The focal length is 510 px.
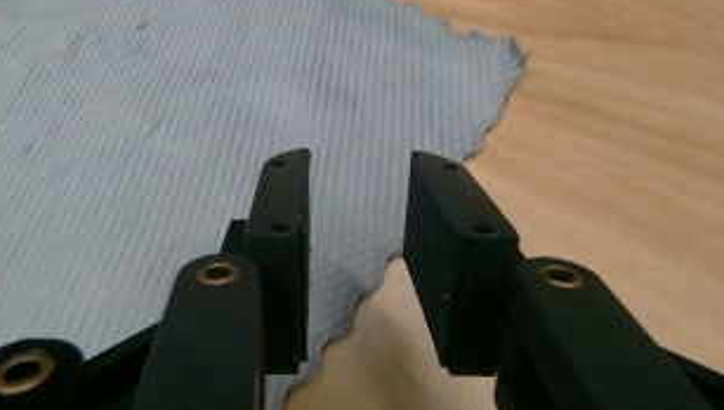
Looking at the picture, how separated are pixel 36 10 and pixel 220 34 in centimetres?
7.7

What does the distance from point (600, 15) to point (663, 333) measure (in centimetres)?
11.6

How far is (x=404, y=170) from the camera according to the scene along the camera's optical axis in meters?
0.15

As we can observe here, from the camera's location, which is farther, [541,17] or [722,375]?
[541,17]

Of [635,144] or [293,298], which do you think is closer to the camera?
[293,298]

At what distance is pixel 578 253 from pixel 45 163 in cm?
15.1

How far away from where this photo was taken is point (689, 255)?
5.31 inches

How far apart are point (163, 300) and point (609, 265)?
0.362 feet

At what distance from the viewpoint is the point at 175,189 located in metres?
0.14

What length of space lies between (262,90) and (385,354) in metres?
0.09

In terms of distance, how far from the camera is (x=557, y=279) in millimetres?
75

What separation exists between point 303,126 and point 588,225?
83mm

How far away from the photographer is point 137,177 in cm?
14.3

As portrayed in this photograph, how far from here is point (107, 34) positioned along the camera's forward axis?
0.581 feet

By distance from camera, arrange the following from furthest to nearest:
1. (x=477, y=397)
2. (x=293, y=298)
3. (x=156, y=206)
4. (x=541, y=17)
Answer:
(x=541, y=17)
(x=156, y=206)
(x=477, y=397)
(x=293, y=298)

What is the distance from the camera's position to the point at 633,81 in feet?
0.55

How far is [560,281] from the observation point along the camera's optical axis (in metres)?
0.07

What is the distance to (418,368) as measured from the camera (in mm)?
118

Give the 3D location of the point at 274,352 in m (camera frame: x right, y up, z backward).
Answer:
(-0.014, -0.022, -0.079)

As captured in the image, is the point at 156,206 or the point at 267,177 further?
the point at 156,206

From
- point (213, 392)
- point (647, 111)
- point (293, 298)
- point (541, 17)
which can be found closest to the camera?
point (213, 392)

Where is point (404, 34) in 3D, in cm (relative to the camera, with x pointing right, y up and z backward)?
(1.5, 6.0, -17.9)

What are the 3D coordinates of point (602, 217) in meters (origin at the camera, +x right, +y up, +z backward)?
(0.062, -0.003, -0.140)
